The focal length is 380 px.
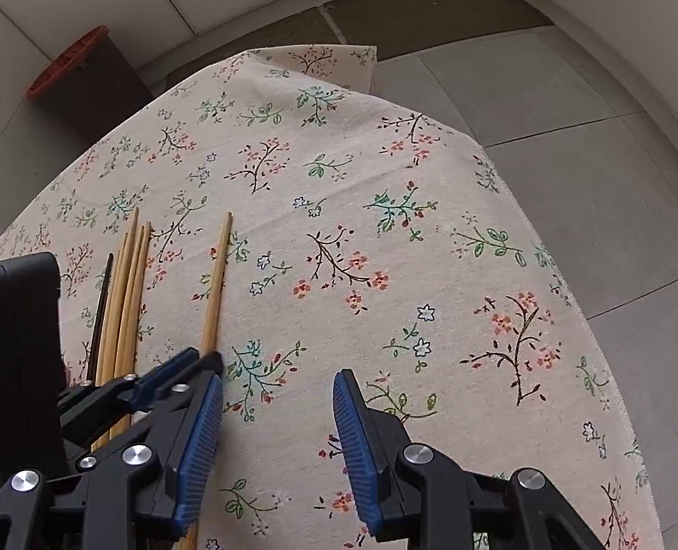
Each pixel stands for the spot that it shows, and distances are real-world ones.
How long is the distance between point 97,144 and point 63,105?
520 mm

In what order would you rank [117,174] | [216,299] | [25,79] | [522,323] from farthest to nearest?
[25,79] → [117,174] → [216,299] → [522,323]

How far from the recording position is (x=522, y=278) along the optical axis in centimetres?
18.6

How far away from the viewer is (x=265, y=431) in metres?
0.188

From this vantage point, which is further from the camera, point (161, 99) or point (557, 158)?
point (557, 158)

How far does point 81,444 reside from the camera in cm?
13.1

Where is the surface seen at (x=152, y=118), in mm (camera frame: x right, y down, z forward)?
(-188, -167, 342)

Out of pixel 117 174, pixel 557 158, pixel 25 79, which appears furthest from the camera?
pixel 25 79

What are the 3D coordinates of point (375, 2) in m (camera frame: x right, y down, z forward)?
(0.128, -0.720, 0.829)

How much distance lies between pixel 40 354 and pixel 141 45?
1.103 metres

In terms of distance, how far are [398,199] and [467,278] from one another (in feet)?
0.215

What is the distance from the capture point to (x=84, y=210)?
12.82 inches

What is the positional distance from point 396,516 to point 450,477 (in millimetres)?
15

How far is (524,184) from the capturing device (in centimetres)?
49.9

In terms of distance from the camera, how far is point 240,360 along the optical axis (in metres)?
0.211

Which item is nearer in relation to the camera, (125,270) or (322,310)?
(322,310)

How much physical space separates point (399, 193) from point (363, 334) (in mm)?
90

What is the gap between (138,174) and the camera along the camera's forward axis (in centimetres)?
31.6

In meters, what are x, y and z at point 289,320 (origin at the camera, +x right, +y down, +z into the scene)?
(-0.028, 0.025, 0.213)

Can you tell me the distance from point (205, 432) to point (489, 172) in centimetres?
23.6

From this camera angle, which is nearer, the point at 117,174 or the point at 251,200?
the point at 251,200

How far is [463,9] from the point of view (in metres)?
0.722

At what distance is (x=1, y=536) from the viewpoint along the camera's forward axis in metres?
0.036
